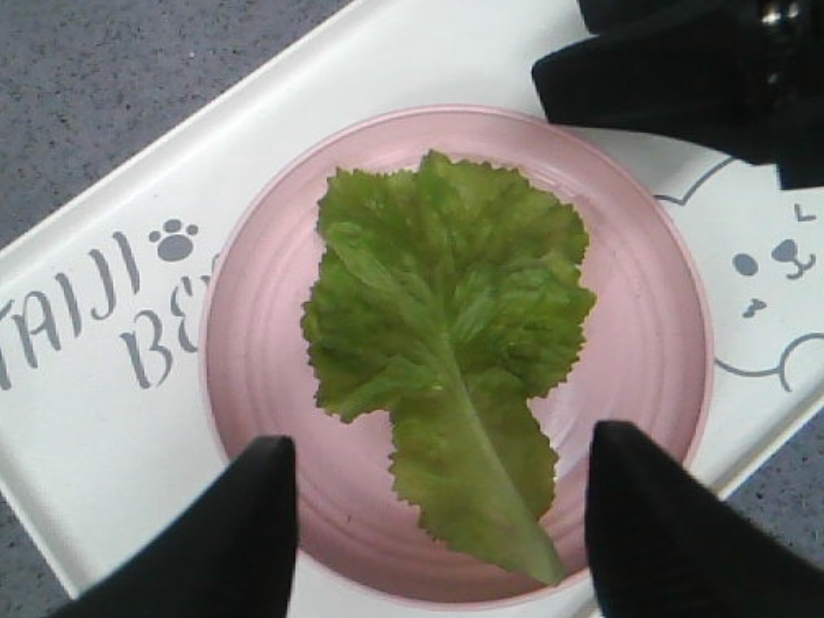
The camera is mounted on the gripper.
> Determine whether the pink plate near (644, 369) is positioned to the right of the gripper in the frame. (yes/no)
Yes
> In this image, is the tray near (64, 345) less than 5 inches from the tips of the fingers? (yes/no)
No
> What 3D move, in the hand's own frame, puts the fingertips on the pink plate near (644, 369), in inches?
3.5 inches right; 3.4 inches down; 7.7 inches forward.
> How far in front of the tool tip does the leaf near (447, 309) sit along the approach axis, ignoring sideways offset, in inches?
7.8 inches.
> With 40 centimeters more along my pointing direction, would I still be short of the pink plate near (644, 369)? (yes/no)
No
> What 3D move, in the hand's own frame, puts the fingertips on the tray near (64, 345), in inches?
5.9 inches left; 3.1 inches down; 8.1 inches forward.
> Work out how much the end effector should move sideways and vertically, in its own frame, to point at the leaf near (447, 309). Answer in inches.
0.3 inches right; 2.3 inches down.
